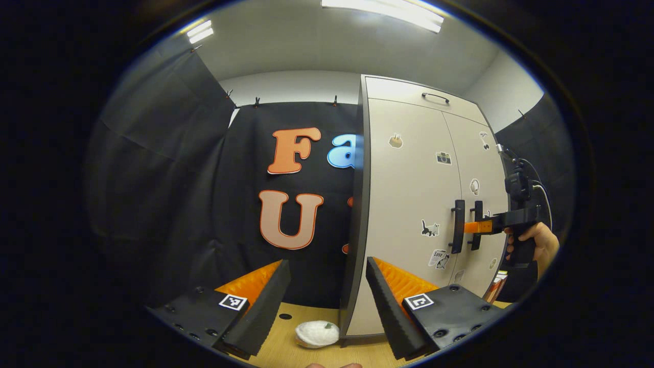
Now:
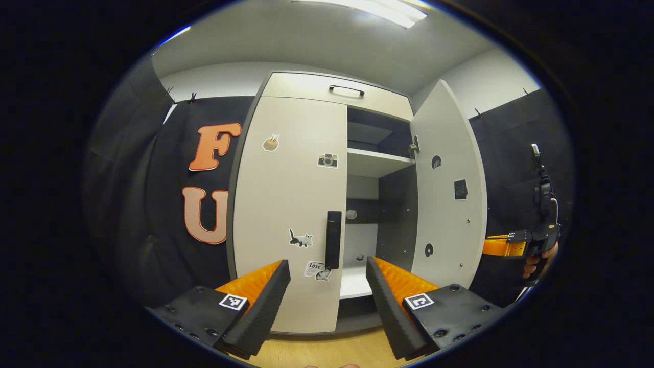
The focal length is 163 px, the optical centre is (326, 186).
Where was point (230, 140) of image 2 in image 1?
[310, 144]
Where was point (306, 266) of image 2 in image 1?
[432, 255]
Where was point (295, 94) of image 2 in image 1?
[398, 99]
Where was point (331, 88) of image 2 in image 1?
[423, 95]
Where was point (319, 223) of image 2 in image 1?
[443, 213]
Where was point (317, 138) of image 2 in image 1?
[430, 138]
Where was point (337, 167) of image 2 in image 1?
[451, 164]
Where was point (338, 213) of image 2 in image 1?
[462, 202]
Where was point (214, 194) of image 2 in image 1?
[299, 197]
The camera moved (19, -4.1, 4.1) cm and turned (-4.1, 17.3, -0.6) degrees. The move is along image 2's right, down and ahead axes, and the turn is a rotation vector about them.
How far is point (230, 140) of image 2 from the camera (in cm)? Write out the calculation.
Match in image 1: (310, 144)
Lens distortion: too large to triangulate
Depth ≈ 73.8 cm
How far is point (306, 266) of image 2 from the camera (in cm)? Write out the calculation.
Match in image 1: (432, 255)
Lens distortion: too large to triangulate
Depth ≈ 32.5 cm
